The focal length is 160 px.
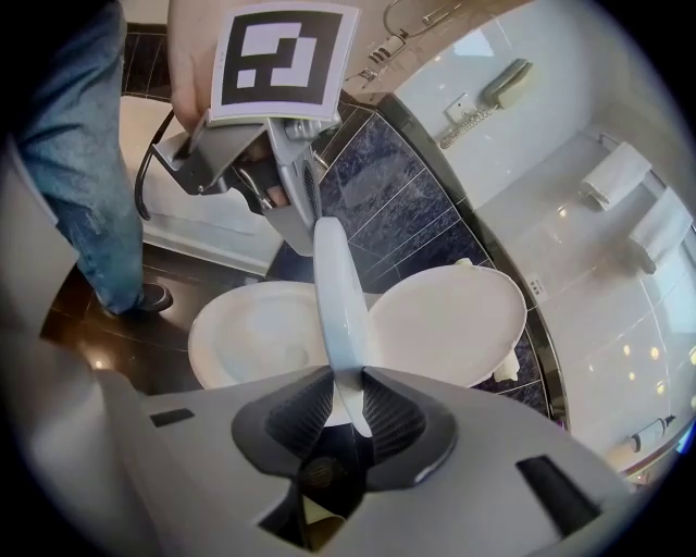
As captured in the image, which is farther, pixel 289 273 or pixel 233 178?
pixel 289 273

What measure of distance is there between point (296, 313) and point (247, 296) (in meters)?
0.181

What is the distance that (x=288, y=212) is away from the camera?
0.118m

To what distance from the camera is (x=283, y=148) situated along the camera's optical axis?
8.3cm

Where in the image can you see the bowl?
(250, 337)

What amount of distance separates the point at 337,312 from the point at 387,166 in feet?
1.651

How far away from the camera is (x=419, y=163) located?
0.418m

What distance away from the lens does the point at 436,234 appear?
0.708 metres

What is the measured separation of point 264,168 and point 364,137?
409 millimetres

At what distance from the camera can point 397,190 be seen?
50.2cm

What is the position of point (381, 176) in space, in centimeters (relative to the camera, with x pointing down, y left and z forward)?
(-33.1, -10.1, 45.4)

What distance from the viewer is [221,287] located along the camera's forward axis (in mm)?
668

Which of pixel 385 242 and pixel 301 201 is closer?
pixel 301 201

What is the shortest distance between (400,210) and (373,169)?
20.0 centimetres

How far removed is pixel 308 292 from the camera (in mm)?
495

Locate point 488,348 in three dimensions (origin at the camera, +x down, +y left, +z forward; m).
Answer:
(0.161, -0.345, 0.317)

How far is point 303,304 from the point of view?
1.684 ft

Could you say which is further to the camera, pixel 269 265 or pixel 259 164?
pixel 269 265
